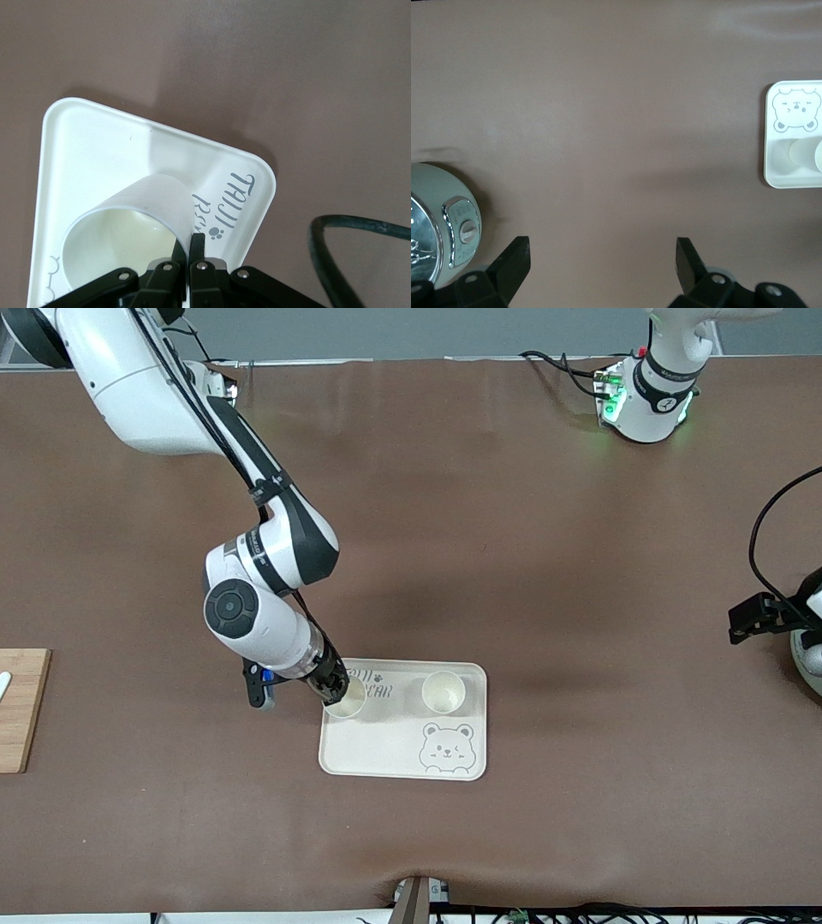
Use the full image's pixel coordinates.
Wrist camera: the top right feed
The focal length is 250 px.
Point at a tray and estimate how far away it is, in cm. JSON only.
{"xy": [783, 177], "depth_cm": 52.5}
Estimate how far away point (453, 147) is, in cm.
51.2
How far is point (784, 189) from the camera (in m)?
0.53
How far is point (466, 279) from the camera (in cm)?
10.4
